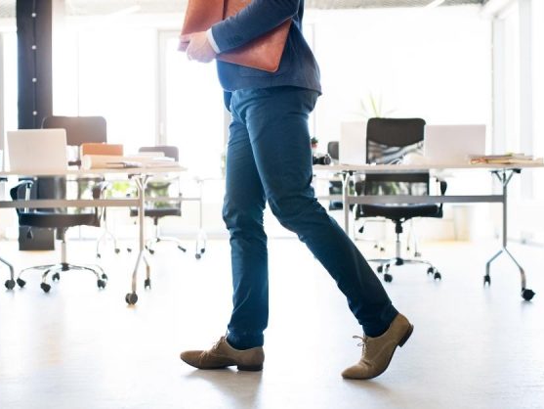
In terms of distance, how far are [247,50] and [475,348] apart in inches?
51.5

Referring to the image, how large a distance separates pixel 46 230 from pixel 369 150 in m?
3.35

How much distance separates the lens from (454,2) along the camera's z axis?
8.52 meters

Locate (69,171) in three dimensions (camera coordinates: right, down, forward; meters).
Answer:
(-0.99, -0.16, 3.42)

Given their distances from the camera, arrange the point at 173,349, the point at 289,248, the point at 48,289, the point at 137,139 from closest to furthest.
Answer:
1. the point at 173,349
2. the point at 48,289
3. the point at 289,248
4. the point at 137,139

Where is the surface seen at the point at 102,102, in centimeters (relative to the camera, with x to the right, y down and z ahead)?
(-211, -127, 864)

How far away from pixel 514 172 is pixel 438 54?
16.4 ft

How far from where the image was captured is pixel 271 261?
19.1 ft

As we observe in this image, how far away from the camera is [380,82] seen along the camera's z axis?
8.70 m

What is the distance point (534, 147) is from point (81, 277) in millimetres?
5324

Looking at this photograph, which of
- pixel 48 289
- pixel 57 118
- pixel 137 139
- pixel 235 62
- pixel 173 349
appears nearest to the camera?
pixel 235 62

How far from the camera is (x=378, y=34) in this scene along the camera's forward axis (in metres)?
8.74

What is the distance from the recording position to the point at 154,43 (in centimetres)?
876

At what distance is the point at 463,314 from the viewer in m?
3.20

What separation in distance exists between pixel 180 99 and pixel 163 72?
39 centimetres

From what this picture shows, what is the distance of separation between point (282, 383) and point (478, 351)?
0.79 metres

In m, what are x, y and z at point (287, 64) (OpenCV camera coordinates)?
(0.04, -0.38, 1.94)

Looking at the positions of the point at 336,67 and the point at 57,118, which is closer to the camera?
the point at 57,118

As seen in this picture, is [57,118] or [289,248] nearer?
[57,118]

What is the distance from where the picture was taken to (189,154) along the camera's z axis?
344 inches

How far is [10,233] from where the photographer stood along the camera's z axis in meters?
8.75

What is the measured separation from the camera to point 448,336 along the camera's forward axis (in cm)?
269

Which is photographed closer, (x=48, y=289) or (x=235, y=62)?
(x=235, y=62)
